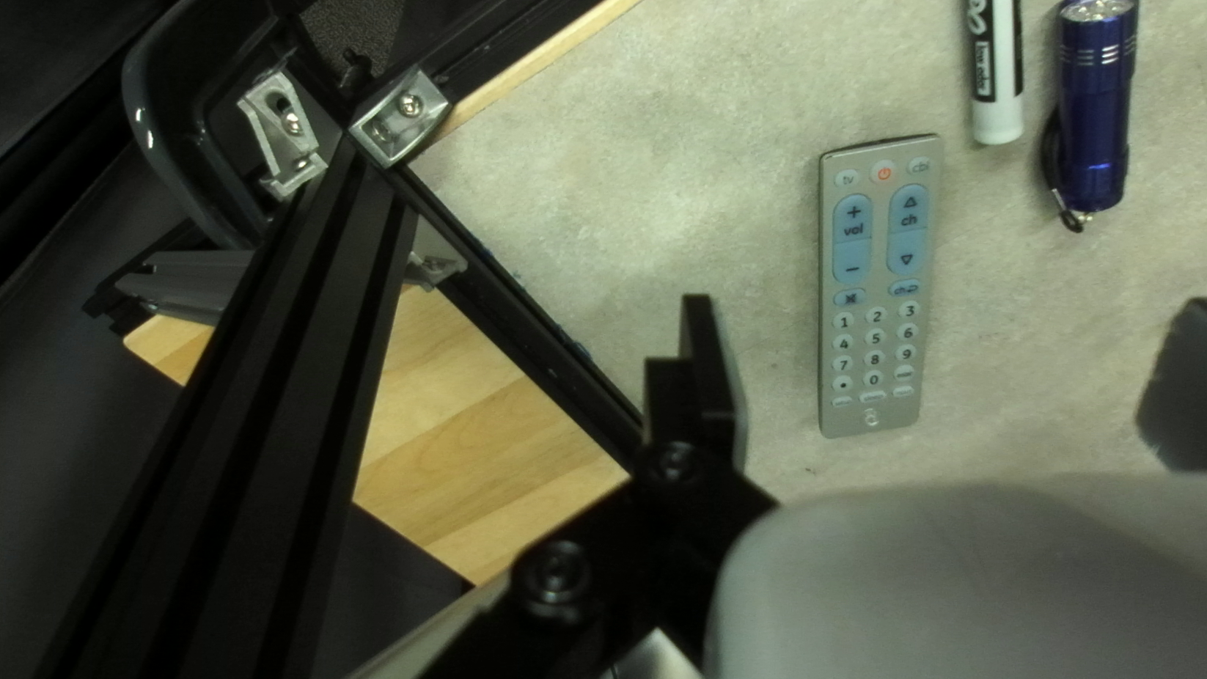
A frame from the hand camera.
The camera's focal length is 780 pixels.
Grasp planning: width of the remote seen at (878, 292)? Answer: Roughly 0.049 metres.
